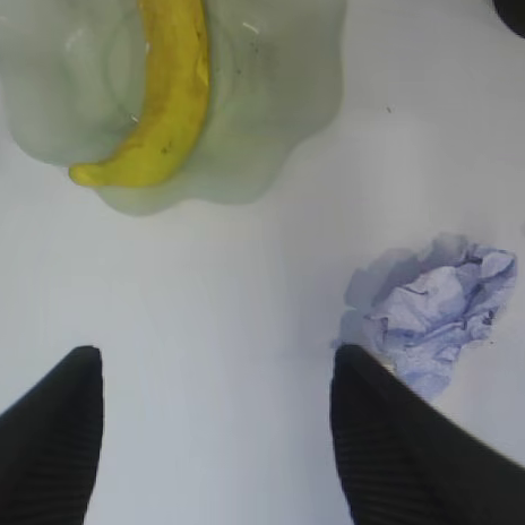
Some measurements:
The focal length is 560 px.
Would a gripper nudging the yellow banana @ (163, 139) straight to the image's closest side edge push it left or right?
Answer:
left
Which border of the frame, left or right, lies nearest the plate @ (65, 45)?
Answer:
left
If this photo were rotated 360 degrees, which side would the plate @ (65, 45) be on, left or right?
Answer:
left
